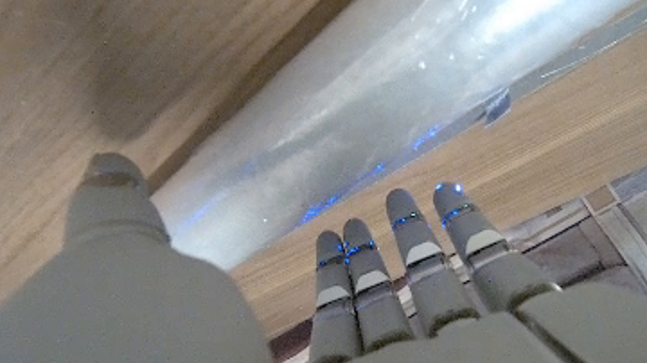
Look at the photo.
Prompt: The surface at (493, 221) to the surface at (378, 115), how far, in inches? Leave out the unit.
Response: 12.3

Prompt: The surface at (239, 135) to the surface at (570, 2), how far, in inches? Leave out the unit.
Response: 3.9

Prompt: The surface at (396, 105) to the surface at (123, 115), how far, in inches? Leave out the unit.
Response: 3.6

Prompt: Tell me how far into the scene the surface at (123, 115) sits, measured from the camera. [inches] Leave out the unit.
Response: 5.5

